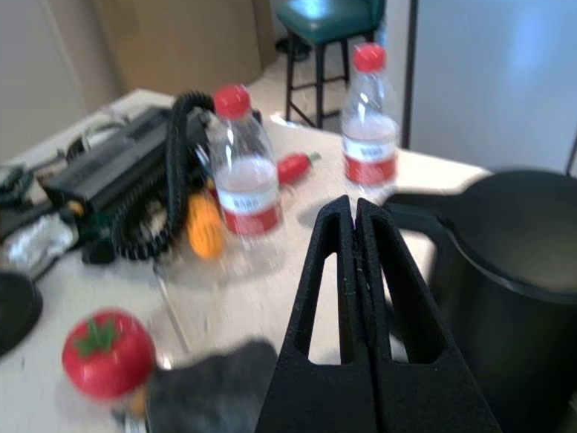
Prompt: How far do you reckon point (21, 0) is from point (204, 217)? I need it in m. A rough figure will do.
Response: 1.5 m or so.

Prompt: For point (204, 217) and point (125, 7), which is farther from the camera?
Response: Point (125, 7) sits farther back.

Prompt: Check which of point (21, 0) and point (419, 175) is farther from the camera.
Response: The more distant is point (21, 0).

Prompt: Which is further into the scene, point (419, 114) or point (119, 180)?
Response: Point (419, 114) is more distant.

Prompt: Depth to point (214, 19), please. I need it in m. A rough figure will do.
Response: I'd say 2.5 m.

